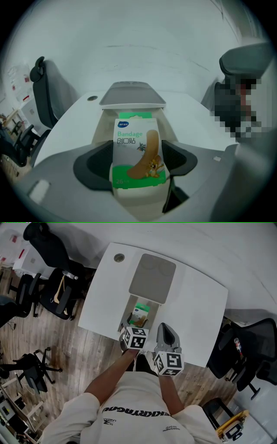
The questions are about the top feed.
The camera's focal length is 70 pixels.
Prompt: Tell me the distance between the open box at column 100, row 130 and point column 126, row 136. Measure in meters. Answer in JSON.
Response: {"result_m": 0.086}

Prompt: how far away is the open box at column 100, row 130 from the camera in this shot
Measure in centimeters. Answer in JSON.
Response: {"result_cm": 13.4}

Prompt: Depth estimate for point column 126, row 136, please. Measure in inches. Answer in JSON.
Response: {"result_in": 3.3}

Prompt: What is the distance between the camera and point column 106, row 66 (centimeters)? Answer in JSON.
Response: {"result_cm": 36.6}

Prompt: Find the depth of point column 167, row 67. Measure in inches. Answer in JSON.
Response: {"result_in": 16.6}

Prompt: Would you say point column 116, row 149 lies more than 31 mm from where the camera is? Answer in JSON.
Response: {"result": true}

